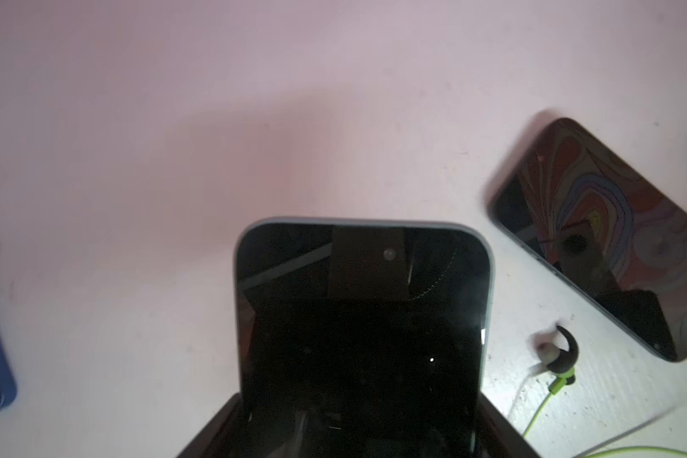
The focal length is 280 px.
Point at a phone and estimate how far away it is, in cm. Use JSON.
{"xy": [576, 205], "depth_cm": 16.9}
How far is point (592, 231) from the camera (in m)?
0.169
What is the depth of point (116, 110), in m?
0.183
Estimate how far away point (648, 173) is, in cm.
17.4
